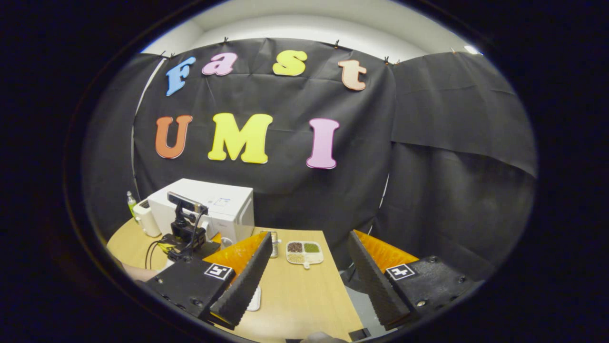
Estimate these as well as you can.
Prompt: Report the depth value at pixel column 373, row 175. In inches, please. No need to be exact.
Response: 34 inches

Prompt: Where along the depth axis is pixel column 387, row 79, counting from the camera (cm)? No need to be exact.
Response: 72 centimetres

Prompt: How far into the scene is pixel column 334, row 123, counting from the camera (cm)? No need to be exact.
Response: 77 centimetres

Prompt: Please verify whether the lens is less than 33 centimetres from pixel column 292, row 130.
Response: no

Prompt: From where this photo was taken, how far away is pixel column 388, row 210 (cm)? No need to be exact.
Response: 83 centimetres

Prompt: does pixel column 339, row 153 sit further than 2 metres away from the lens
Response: no

